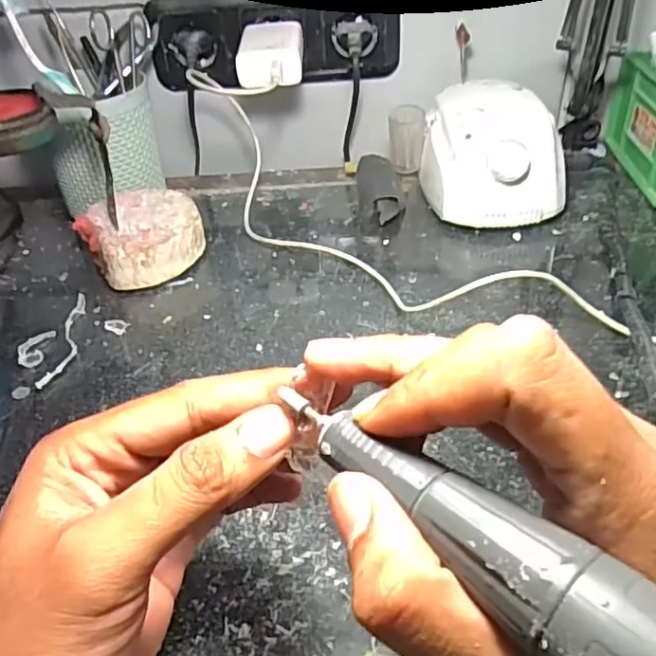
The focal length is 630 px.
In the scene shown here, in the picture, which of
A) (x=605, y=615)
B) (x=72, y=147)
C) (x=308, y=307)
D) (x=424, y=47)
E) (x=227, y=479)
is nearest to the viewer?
(x=605, y=615)

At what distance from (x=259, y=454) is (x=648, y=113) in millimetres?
518

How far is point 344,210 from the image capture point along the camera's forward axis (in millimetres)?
549

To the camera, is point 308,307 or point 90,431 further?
point 308,307

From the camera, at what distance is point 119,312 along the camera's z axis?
17.93 inches

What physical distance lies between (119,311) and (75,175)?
138 millimetres

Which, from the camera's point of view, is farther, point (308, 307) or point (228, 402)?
point (308, 307)

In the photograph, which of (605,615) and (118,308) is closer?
(605,615)

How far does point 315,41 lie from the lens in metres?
0.560

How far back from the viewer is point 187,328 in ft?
1.439

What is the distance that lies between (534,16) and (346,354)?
0.487m

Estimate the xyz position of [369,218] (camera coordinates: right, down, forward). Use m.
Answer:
(0.035, -0.092, 0.530)

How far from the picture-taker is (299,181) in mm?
608

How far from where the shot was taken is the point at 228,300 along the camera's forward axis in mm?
460

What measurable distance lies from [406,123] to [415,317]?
193 mm

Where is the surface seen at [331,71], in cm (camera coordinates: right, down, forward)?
(0.3, -23.4, 57.7)

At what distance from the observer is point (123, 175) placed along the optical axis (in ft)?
1.704

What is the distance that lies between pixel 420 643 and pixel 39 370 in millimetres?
350

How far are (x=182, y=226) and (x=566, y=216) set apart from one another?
31.0cm

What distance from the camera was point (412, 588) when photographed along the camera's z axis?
132 mm

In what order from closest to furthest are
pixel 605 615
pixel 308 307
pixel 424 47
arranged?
pixel 605 615, pixel 308 307, pixel 424 47

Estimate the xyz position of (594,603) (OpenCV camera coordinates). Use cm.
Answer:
(5.0, 5.1, 11.8)

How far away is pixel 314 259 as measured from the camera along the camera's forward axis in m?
0.497
